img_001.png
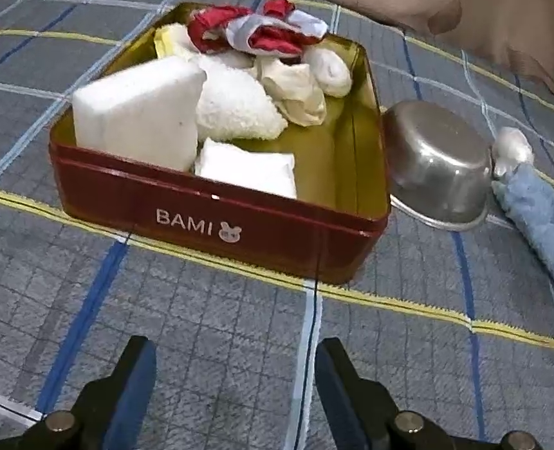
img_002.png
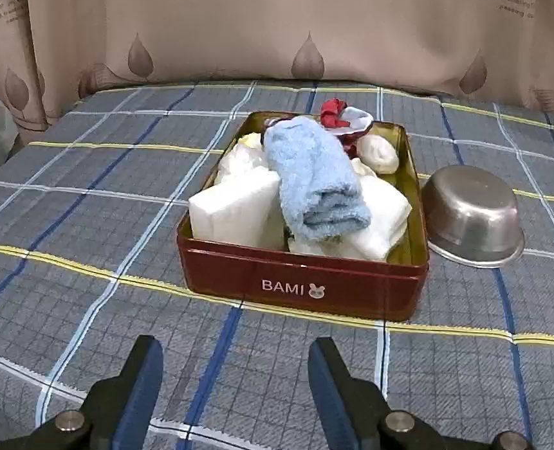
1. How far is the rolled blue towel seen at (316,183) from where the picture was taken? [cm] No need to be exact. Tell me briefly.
Around 26 cm.
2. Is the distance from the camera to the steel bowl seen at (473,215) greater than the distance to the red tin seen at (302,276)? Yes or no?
yes
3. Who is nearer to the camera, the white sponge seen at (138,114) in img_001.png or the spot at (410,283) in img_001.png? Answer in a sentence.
The white sponge seen at (138,114) in img_001.png is closer.
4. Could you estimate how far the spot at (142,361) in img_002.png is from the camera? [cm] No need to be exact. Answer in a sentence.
The spot at (142,361) in img_002.png sits about 9 cm away.
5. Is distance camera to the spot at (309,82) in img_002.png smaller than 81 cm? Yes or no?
yes
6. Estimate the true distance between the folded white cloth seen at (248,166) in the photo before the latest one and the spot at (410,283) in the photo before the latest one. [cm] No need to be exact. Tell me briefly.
Around 12 cm.
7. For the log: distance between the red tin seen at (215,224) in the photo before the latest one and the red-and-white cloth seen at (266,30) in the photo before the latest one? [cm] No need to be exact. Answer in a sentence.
My estimate is 15 cm.
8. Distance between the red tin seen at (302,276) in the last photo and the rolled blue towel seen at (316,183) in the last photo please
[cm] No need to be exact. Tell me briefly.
Estimated: 6 cm.
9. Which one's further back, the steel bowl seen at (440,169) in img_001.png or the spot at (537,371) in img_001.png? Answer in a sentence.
The farther one is the steel bowl seen at (440,169) in img_001.png.
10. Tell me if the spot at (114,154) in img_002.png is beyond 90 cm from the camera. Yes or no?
no
